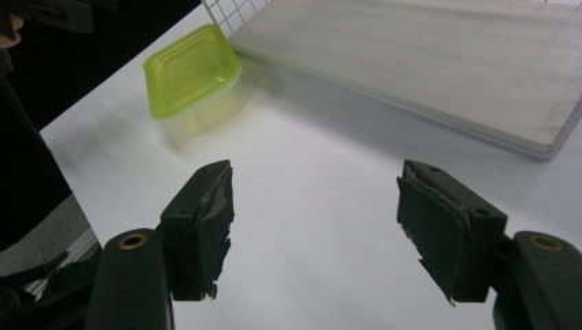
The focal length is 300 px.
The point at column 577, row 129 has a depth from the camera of 214 mm.
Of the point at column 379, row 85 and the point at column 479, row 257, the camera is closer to the point at column 479, row 257.
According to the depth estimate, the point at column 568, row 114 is 210 mm from the camera.
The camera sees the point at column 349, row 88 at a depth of 310 mm.
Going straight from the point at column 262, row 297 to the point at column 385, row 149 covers 157 mm.
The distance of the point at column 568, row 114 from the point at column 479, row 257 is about 214 mm.
